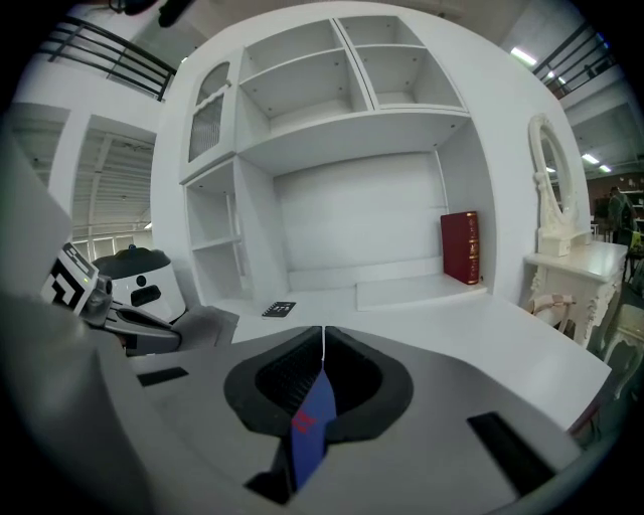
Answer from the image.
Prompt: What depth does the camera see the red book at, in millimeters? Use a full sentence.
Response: The camera sees the red book at a depth of 394 millimeters.

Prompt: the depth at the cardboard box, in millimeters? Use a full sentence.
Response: I don't see the cardboard box anywhere in the frame.

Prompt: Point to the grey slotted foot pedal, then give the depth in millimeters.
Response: I can't see the grey slotted foot pedal here.

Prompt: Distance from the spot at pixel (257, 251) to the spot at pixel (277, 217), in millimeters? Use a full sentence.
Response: The segment joining the spot at pixel (277, 217) and the spot at pixel (257, 251) has a length of 217 millimeters.

